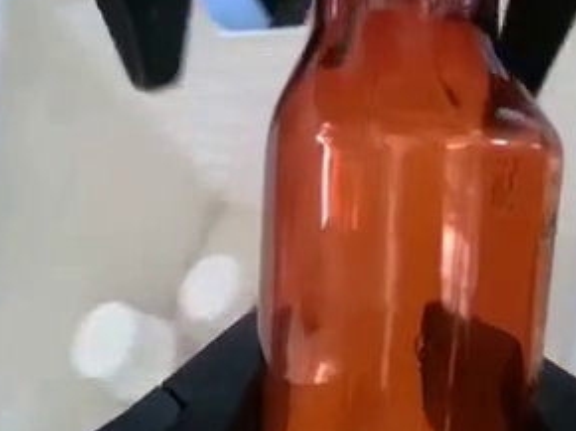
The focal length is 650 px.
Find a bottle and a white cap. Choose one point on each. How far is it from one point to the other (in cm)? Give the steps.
Bottle: pixel (412, 187), depth ≈ 6.6 cm
White cap: pixel (124, 346), depth ≈ 34.3 cm
Gap in the image plane ≈ 11.6 cm
Depth gap = 34.3 − 6.6 = 27.7 cm
Total distance = √(gap in the image plane² + depth gap²) = √(11.6² + 27.7²) = 30.0 cm
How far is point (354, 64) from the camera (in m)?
0.07
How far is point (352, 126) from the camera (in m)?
0.07
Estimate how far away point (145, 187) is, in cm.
39.7
